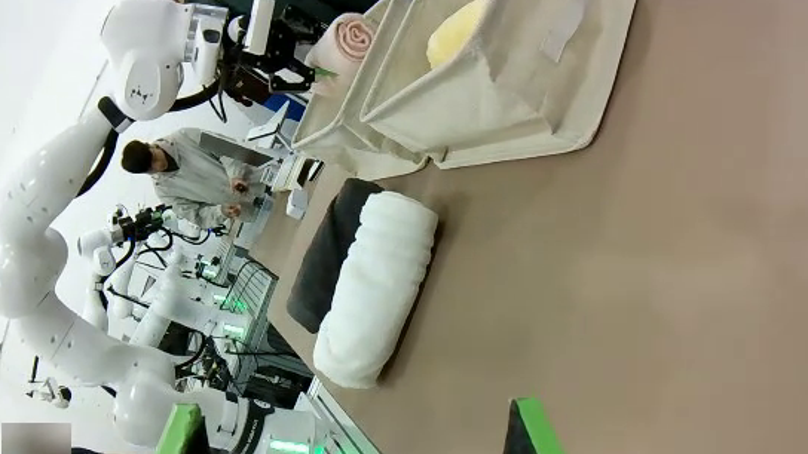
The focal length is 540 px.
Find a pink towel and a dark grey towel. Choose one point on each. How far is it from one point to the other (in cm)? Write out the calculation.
Pink towel: pixel (340, 52), depth ≈ 69.7 cm
Dark grey towel: pixel (311, 294), depth ≈ 71.0 cm
Gap across the image ≈ 33.4 cm
Depth gap = 71.0 - 69.7 = 1.3 cm
Total distance = √(gap across the image² + depth gap²) = √(33.4² + 1.3²) = 33.4 cm
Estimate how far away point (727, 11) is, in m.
0.296
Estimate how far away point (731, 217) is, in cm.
26.3
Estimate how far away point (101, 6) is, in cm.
458.7
